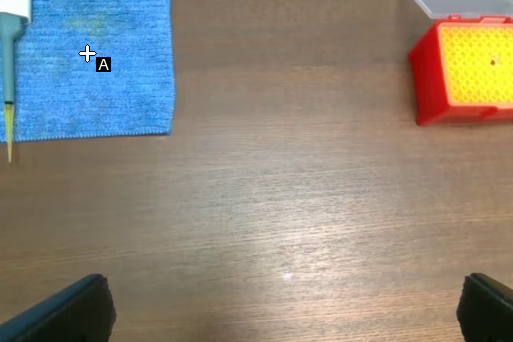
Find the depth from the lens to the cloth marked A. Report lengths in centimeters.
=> 35.3
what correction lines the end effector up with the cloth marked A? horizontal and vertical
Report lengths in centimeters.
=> left: 19.6, then up: 0.4
